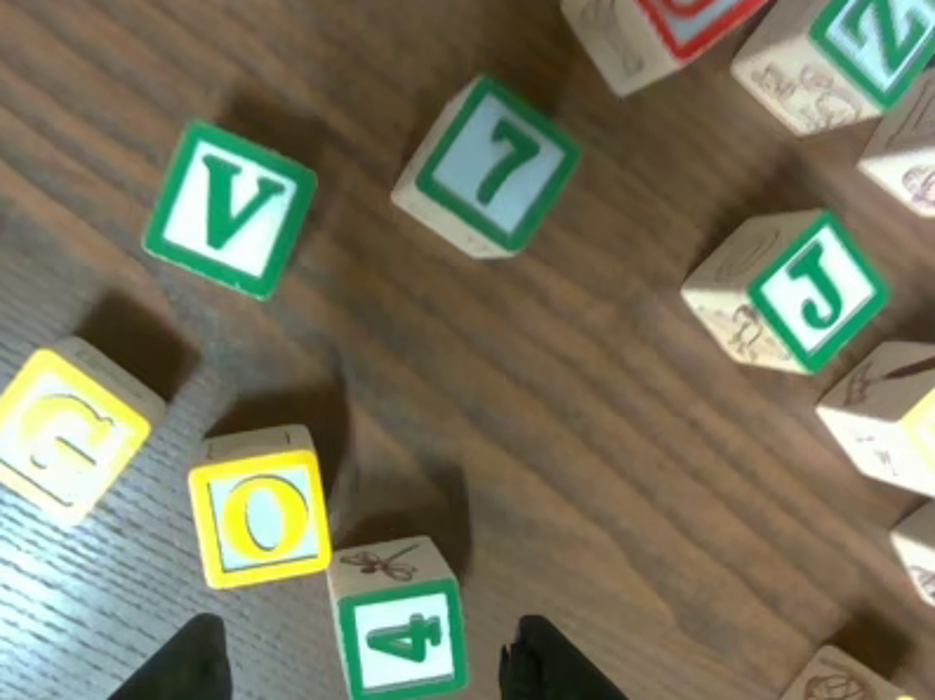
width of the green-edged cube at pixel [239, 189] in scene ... 0.03 m
